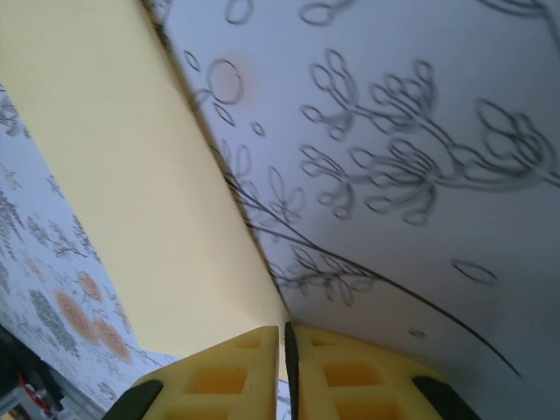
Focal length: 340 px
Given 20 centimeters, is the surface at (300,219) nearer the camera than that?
yep
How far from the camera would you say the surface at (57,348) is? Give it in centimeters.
28.1 centimeters
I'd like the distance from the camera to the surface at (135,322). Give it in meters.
0.154 meters
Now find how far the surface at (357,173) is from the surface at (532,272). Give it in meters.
0.032 meters
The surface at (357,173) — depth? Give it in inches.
2.5 inches
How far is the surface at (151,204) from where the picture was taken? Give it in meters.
0.103 meters
